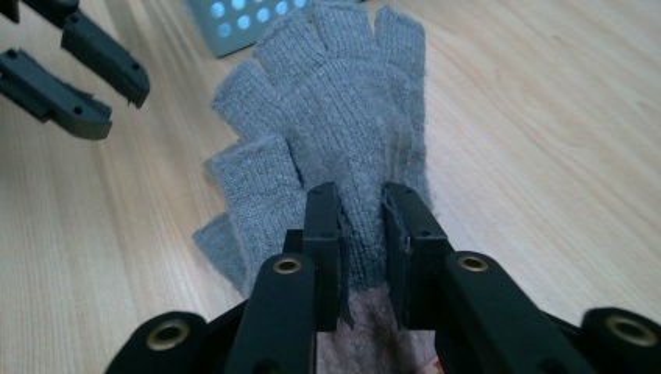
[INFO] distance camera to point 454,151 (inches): 8
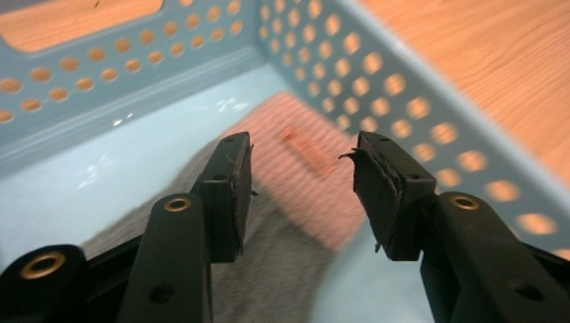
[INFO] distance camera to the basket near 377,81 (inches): 6
